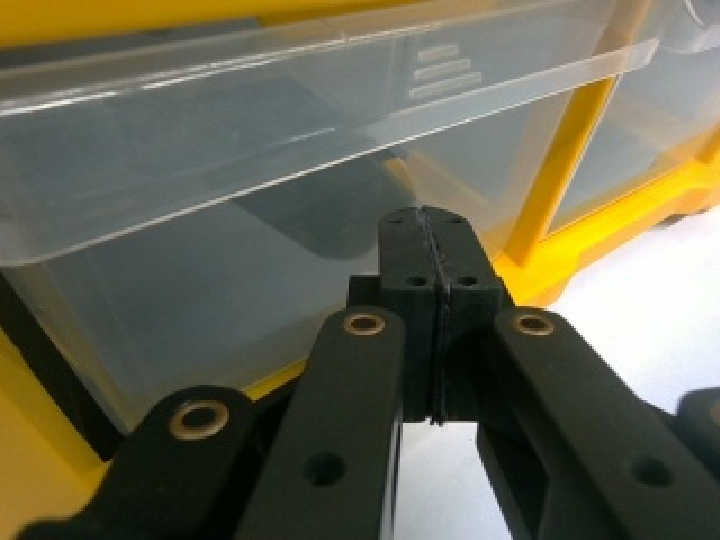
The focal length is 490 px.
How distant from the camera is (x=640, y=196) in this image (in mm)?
185

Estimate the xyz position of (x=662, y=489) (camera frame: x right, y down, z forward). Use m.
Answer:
(0.030, 0.022, 0.047)

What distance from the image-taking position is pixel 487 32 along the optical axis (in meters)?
0.075

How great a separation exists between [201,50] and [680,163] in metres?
0.205

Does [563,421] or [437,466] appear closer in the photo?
[563,421]

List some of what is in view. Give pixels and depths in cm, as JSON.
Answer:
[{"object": "yellow organizer", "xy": [583, 145], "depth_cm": 11.7}]

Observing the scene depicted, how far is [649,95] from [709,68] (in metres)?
0.031

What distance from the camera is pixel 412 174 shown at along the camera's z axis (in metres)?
0.094

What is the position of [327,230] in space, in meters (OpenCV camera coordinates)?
(-0.006, -0.007, 0.090)

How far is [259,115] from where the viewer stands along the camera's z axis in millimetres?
63

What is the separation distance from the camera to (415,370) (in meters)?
0.086

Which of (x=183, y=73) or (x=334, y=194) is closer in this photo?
(x=183, y=73)

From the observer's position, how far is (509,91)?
0.279 ft

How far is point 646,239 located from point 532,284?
96mm

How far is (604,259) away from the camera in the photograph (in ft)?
0.640

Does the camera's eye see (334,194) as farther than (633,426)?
Yes

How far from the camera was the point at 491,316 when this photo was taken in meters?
0.082

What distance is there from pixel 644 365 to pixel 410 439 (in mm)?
87
